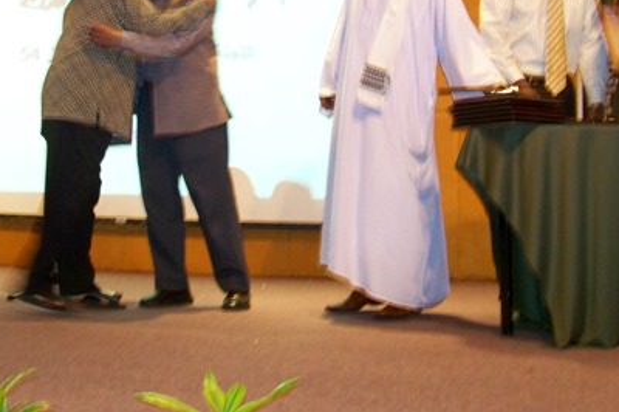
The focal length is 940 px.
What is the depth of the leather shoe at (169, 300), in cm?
400.0
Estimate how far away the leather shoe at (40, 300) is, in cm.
395.0
